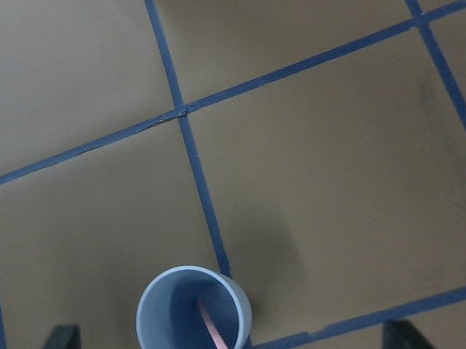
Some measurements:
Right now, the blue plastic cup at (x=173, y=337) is 26cm from the gripper tips.
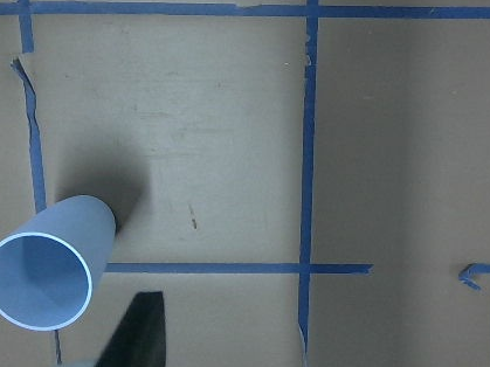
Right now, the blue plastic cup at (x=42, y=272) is 37cm from the gripper tips.
